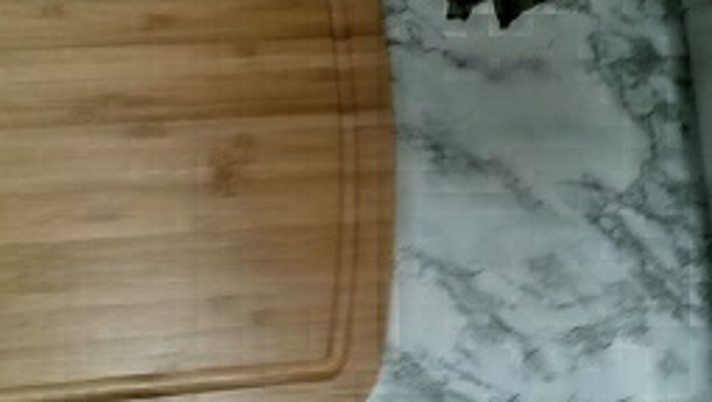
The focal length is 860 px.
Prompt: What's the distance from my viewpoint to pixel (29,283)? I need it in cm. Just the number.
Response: 37.1

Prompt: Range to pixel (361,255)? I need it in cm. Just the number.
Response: 39.1

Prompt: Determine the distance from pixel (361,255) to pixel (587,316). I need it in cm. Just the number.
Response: 11.7

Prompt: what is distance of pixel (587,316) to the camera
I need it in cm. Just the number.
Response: 42.0

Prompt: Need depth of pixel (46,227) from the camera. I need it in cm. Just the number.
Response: 37.5

